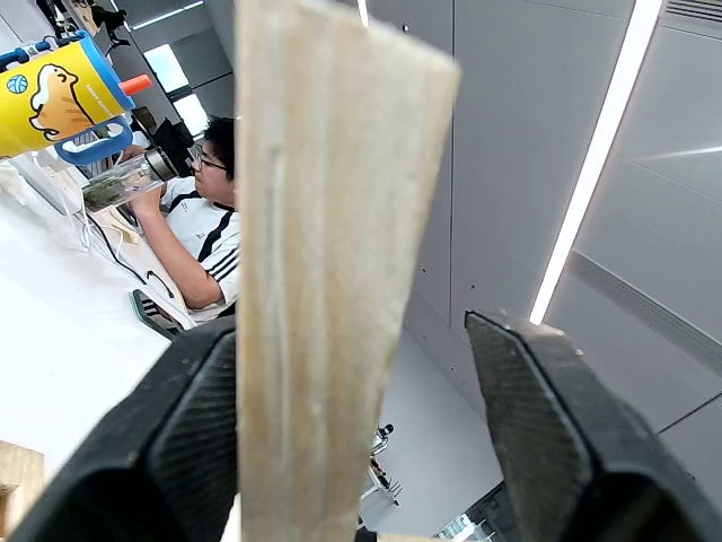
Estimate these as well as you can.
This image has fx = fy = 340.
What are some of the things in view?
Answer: wooden block, black gripper fingers, yellow cup, clear bottle, seated person, table, ceiling light
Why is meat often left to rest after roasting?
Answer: so it keeps more of its juices when cut
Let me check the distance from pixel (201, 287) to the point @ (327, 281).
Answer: About 1053 mm
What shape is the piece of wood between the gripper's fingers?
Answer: It is a long, straight-sided block with a flat, slanted-looking end.
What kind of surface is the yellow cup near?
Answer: a white tabletop
